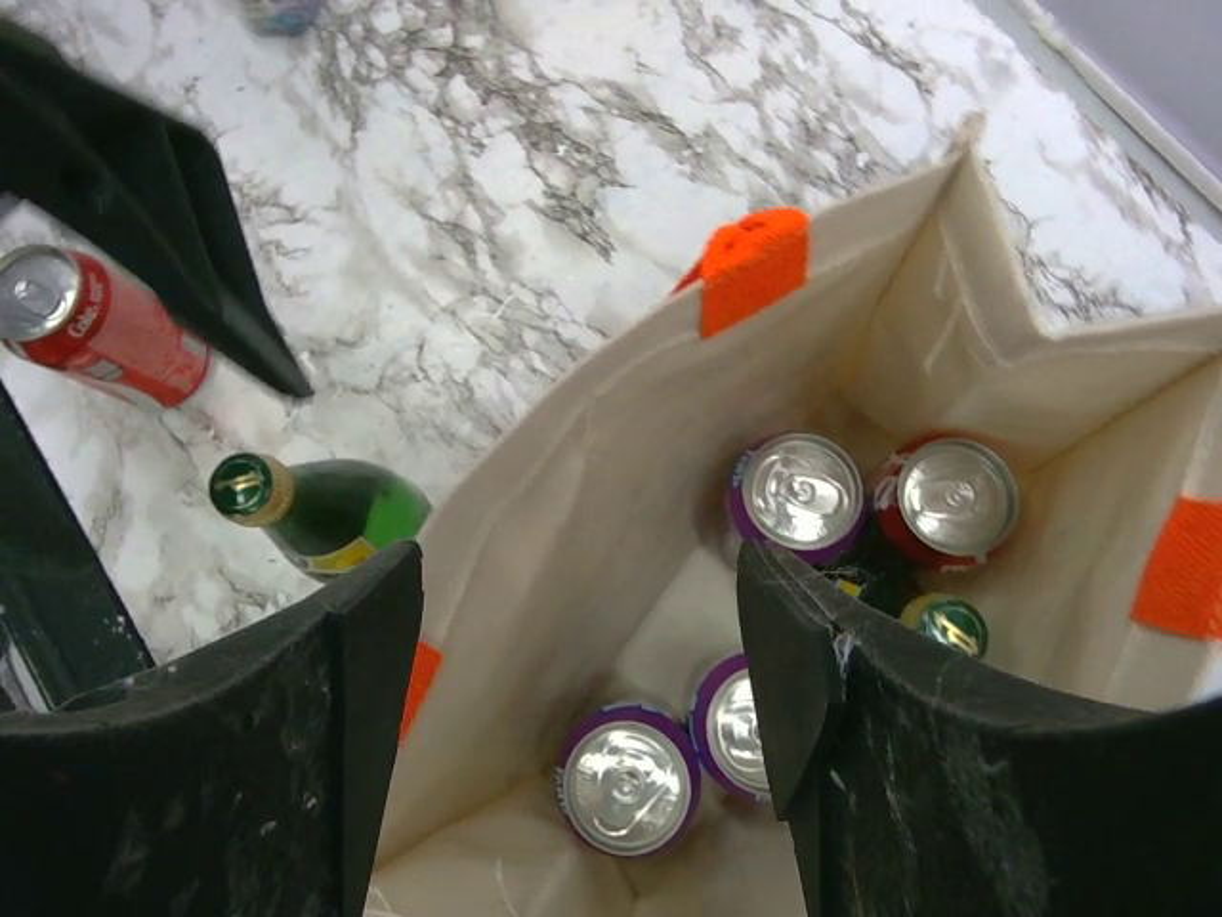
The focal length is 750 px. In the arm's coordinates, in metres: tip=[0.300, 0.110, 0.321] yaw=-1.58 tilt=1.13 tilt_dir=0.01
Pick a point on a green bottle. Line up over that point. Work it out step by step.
Green bottle: pixel (337, 511)
Where the gripper would land: (614, 614)
Offset right in the picture ≈ -0.120 m
Offset up in the picture ≈ 0.044 m
Picture right, in the arm's axes = (cos(yaw), sin(yaw)) = (cos(-1.58), sin(-1.58)) = (-0.009, -1.000)
Picture up, in the arm's axes = (-sin(yaw), cos(yaw)) = (1.000, -0.009)
Move = offset right × picture right + offset up × picture up = -0.120 × (-0.009, -1.000) + 0.044 × (1.000, -0.009) = (0.045, 0.120) m
New position = tip + move = (0.300, 0.110) + (0.045, 0.120) = (0.345, 0.230) m
Distance to move = √(0.045² + 0.120²) = 0.128 m
Lined up already (within 0.02 m)? 0.128 ≥ 0.02, so no
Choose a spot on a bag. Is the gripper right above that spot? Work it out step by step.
Bag: pixel (871, 325)
Where the gripper would land: (614, 614)
Offset right in the picture ≈ 0.120 m
Offset up in the picture ≈ 0.122 m
Picture right, in the arm's axes = (cos(yaw), sin(yaw)) = (cos(-1.58), sin(-1.58)) = (-0.009, -1.000)
Picture up, in the arm's axes = (-sin(yaw), cos(yaw)) = (1.000, -0.009)
Move = offset right × picture right + offset up × picture up = 0.120 × (-0.009, -1.000) + 0.122 × (1.000, -0.009) = (0.121, -0.121) m
New position = tip + move = (0.300, 0.110) + (0.121, -0.121) = (0.421, -0.011) m
Distance to move = √(0.121² + (-0.121)²) = 0.171 m
Lined up (within 0.02 m)? 0.171 ≥ 0.02, so no
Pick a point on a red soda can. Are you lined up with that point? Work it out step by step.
Red soda can: pixel (944, 491)
Where the gripper would land: (614, 614)
Offset right in the picture ≈ 0.153 m
Offset up in the picture ≈ 0.049 m
Picture right, in the arm's axes = (cos(yaw), sin(yaw)) = (cos(-1.58), sin(-1.58)) = (-0.009, -1.000)
Picture up, in the arm's axes = (-sin(yaw), cos(yaw)) = (1.000, -0.009)
Move = offset right × picture right + offset up × picture up = 0.153 × (-0.009, -1.000) + 0.049 × (1.000, -0.009) = (0.048, -0.153) m
New position = tip + move = (0.300, 0.110) + (0.048, -0.153) = (0.348, -0.043) m
Distance to move = √(0.048² + (-0.153)²) = 0.160 m
Lined up (within 0.02 m)? 0.160 ≥ 0.02, so no
